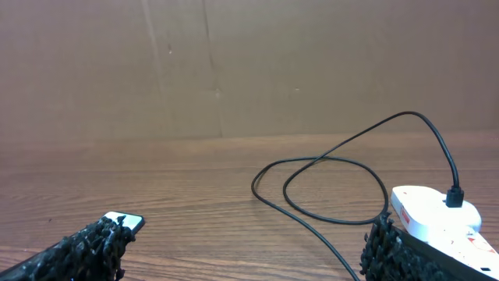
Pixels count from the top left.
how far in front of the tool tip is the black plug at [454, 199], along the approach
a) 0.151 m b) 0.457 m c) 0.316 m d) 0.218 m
a
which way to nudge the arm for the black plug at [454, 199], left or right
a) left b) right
b
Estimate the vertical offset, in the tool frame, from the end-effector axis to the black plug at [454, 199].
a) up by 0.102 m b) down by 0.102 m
b
